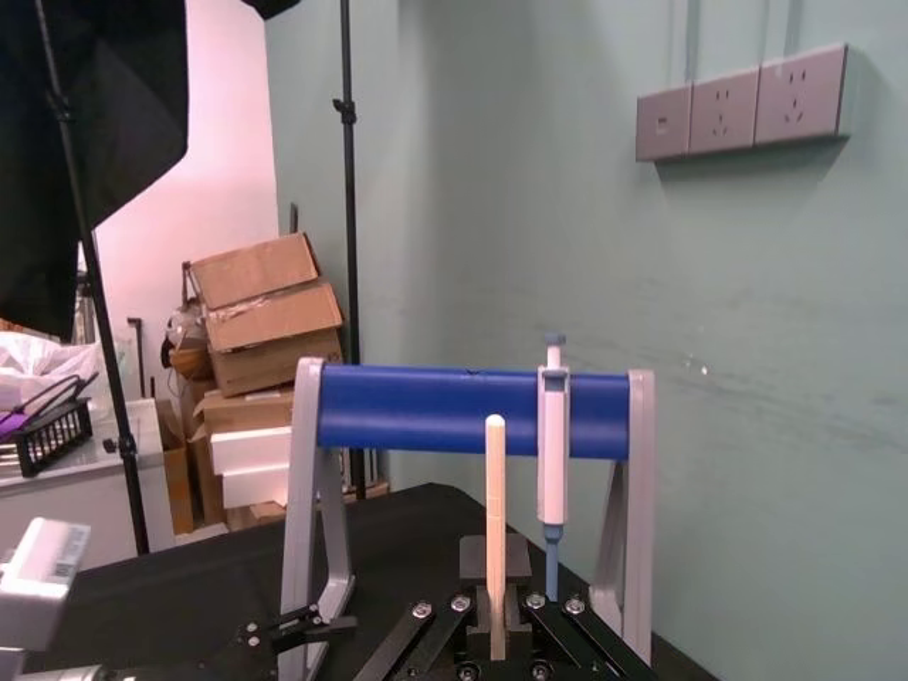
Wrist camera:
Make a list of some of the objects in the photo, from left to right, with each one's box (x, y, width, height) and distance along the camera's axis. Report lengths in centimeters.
clear plastic bag: [0, 332, 104, 81]; 118.7 cm
black softbox: [0, 0, 189, 339]; 102.0 cm
black plastic basket: [7, 399, 85, 79]; 110.0 cm
cardboard box: [156, 399, 38, 136]; 198.7 cm
cardboard box: [177, 376, 40, 65]; 202.0 cm
cardboard box: [187, 424, 39, 101]; 194.2 cm
cardboard box: [192, 234, 127, 75]; 166.9 cm
cardboard box: [194, 386, 100, 48]; 164.7 cm
cardboard box: [206, 279, 137, 73]; 169.8 cm
white box: [210, 427, 81, 47]; 165.9 cm
cardboard box: [211, 329, 132, 68]; 173.4 cm
white box: [223, 464, 66, 44]; 165.4 cm
cardboard box: [226, 502, 59, 29]; 165.3 cm
wall power socket: [636, 84, 56, 78]; 73.7 cm
wall power socket: [690, 68, 69, 87]; 66.8 cm
wall power socket: [755, 44, 102, 101]; 58.8 cm

